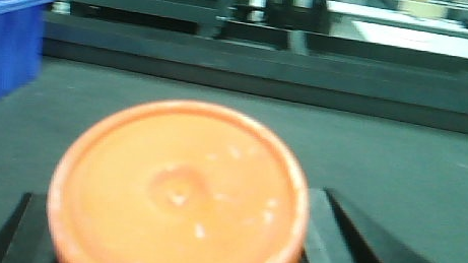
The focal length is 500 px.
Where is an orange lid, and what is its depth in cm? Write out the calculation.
Location: (178, 198)
Endpoints: (48, 206), (307, 206)
Size in the image = 307 - 48 = 259 px
Actual size: about 4.5 cm
Distance = focal length * actual size / size in the image = 500 * 4.5 / 259 = 8.7 cm
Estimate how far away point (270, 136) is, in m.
0.10
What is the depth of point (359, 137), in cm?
91.3
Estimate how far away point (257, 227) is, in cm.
8.4
